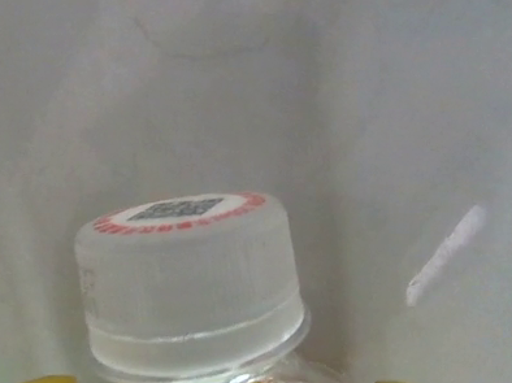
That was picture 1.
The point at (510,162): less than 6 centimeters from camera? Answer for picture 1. nope
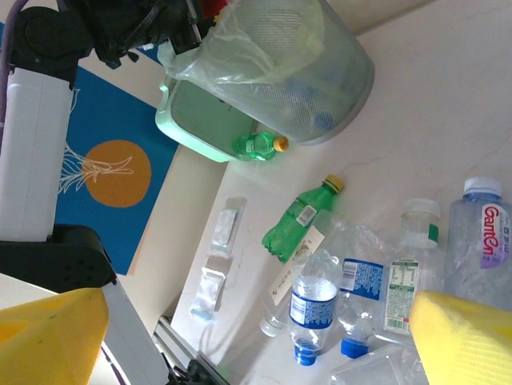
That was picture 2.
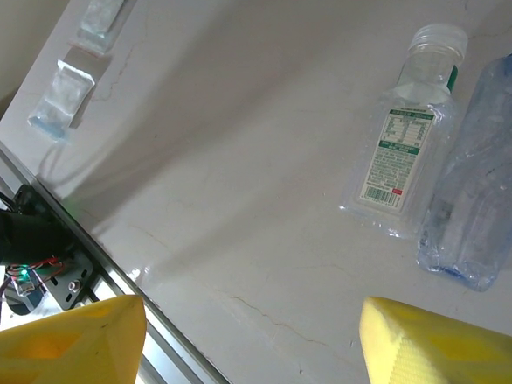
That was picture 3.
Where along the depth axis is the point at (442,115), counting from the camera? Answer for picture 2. 42.8 centimeters
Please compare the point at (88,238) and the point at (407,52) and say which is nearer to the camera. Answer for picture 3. the point at (407,52)
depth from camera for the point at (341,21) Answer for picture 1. 9.3 centimeters
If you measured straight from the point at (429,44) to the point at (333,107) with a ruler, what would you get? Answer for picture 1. 2.0 centimeters
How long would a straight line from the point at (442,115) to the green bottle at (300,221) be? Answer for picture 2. 24.6 centimeters
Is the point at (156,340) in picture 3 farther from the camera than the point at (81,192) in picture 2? nope
